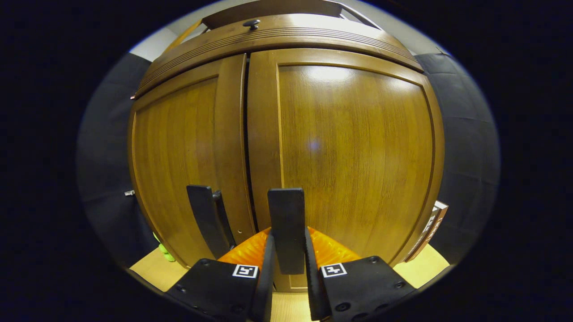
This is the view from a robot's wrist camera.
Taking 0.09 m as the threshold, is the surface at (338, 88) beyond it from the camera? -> Yes
